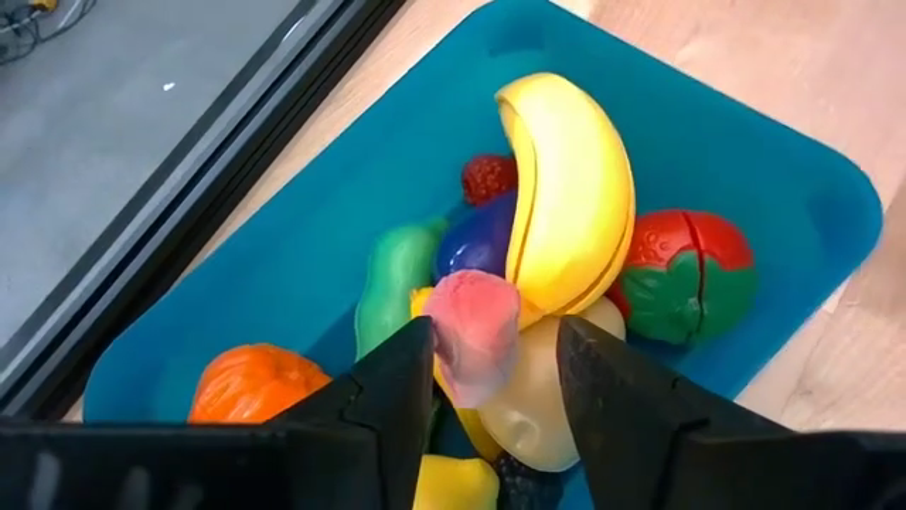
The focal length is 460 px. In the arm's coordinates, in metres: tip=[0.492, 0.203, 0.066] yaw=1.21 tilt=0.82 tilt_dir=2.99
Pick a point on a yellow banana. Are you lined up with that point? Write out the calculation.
Yellow banana: at (572, 199)
Where the gripper would land if lowered vertically: (499, 339)
Error right in the picture ≈ 0.021 m
Error up in the picture ≈ 0.040 m
Picture right, in the arm's axes = (cos(yaw), sin(yaw)) = (cos(1.21), sin(1.21)) = (0.353, 0.936)
Picture up, in the arm's axes = (-sin(yaw), cos(yaw)) = (-0.936, 0.353)
Move = error right × picture right + error up × picture up = 0.021 × (0.353, 0.936) + 0.040 × (-0.936, 0.353) = (-0.030, 0.034) m
New position = tip + move = (0.492, 0.203) + (-0.030, 0.034) = (0.462, 0.237) m
Distance to move = √((-0.030)² + 0.034²) = 0.045 m
Lined up (within 0.02 m)? 0.045 ≥ 0.02, so no
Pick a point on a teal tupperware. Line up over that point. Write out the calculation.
Teal tupperware: at (793, 157)
Where the gripper would land if lowered vertically: (499, 339)
Error right in the picture ≈ 0.073 m
Error up in the picture ≈ 0.038 m
Picture right, in the arm's axes = (cos(yaw), sin(yaw)) = (cos(1.21), sin(1.21)) = (0.353, 0.936)
Picture up, in the arm's axes = (-sin(yaw), cos(yaw)) = (-0.936, 0.353)
Move = error right × picture right + error up × picture up = 0.073 × (0.353, 0.936) + 0.038 × (-0.936, 0.353) = (-0.010, 0.082) m
New position = tip + move = (0.492, 0.203) + (-0.010, 0.082) = (0.482, 0.285) m
Distance to move = √((-0.010)² + 0.082²) = 0.083 m
Lined up before moving (within 0.02 m)? 0.083 ≥ 0.02, so no
